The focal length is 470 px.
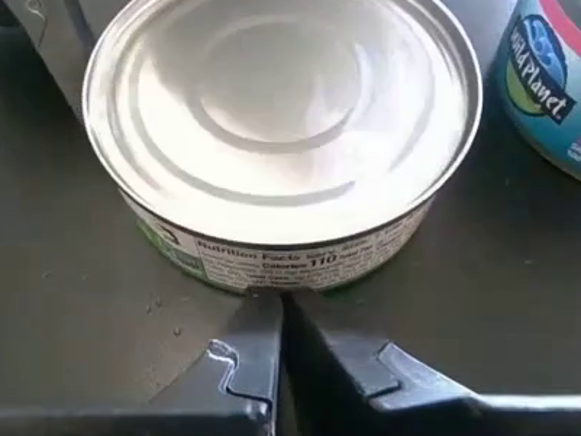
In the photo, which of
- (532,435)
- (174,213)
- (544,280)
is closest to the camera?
(532,435)

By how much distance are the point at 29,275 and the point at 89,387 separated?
0.032m

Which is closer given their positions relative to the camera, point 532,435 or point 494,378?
point 532,435

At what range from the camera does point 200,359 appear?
0.066 metres

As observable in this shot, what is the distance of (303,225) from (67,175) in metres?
0.072

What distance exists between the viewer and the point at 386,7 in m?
0.101

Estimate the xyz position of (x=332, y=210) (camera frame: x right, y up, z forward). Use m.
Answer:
(0.007, 0.001, 0.085)

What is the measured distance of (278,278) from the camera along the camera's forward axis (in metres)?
0.094

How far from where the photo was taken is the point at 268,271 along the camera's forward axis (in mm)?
91

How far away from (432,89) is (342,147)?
22 mm

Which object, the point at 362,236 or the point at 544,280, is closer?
the point at 362,236

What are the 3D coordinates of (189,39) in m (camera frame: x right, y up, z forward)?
(-0.022, 0.038, 0.100)

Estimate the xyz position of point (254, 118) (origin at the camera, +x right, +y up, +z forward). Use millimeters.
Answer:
(-7, 19, 92)

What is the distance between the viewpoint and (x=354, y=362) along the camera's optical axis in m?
0.068

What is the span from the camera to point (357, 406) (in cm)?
6.3

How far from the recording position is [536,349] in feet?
0.336

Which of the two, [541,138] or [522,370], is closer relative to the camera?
[522,370]

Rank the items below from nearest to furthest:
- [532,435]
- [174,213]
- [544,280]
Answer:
[532,435] → [174,213] → [544,280]

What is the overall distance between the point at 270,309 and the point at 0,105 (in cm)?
10.8

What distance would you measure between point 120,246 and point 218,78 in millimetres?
44

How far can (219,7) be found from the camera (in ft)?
0.337

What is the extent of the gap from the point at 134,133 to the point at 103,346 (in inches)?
1.76

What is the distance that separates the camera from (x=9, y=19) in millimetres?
140
